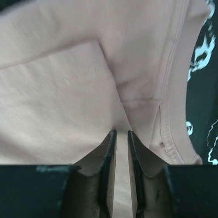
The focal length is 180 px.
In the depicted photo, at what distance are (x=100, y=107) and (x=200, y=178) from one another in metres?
0.120

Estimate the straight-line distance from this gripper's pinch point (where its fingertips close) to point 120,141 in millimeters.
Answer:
17

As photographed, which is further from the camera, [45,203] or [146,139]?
[146,139]

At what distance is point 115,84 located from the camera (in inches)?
5.67

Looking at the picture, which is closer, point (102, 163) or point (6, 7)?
point (102, 163)

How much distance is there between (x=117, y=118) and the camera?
152mm

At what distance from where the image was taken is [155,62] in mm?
139

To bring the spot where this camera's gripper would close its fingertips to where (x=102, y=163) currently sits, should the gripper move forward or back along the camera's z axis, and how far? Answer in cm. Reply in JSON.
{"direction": "back", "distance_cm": 6.7}

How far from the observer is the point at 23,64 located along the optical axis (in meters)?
0.130

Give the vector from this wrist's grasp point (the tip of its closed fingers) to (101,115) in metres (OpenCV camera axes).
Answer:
(-0.017, -0.015, 0.002)

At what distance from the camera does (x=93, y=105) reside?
14.7 cm

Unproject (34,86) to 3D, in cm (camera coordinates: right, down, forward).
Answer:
(-5.5, -1.7, 13.5)

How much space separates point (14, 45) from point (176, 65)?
4.80 inches

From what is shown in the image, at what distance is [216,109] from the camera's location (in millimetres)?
168

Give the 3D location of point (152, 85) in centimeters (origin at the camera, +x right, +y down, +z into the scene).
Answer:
(3.7, -2.0, 14.6)

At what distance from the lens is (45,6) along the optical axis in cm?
11.9

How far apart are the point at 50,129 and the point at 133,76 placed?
81 millimetres

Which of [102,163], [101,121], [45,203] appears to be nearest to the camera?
[45,203]

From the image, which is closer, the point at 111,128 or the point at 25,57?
the point at 25,57

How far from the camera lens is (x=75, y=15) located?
0.122m

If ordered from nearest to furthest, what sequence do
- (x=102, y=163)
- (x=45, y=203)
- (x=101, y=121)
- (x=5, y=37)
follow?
(x=45, y=203) < (x=102, y=163) < (x=5, y=37) < (x=101, y=121)

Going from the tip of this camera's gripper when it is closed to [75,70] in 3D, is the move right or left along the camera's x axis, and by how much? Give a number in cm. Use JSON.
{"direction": "left", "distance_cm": 3.5}

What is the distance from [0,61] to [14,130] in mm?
55

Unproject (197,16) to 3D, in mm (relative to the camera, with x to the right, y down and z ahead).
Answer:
(68, -71, 131)

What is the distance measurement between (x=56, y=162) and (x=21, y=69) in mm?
86

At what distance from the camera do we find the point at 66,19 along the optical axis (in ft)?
0.401

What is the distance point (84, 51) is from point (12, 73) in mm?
54
